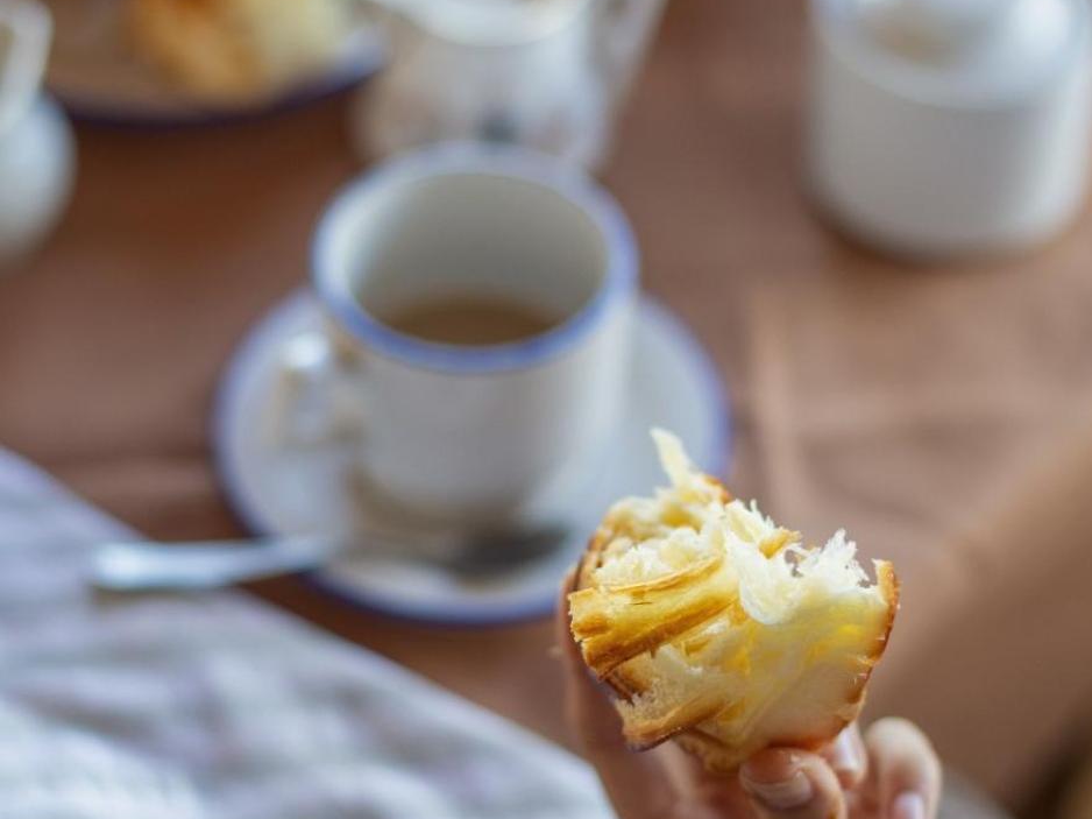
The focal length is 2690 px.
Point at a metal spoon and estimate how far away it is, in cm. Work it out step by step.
Pixel: (306, 555)
Endpoints: (90, 566), (564, 539)
Size in pixels = sqrt((564 - 90)^2 + (566 - 539)^2) = 475 px
Physical size ≈ 12.8 cm
Distance = focal length * physical size / size in pixels = 2690 * 12.8 / 475 = 72.5 cm
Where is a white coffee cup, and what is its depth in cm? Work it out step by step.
Pixel: (474, 390)
Endpoints: (474, 145), (477, 526)
Size in pixels = sqrt((477 - 474)^2 + (526 - 145)^2) = 381 px
Physical size ≈ 10.4 cm
Distance = focal length * physical size / size in pixels = 2690 * 10.4 / 381 = 73.4 cm
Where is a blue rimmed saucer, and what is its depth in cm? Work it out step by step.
Pixel: (422, 586)
Endpoints: (220, 482), (728, 449)
Size in pixels = sqrt((728 - 220)^2 + (482 - 449)^2) = 509 px
Physical size ≈ 14.4 cm
Distance = focal length * physical size / size in pixels = 2690 * 14.4 / 509 = 76.1 cm
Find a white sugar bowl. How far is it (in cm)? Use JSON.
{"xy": [958, 79], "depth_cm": 82.9}
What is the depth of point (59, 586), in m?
0.704
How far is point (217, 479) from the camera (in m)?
0.760
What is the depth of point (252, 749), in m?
0.673
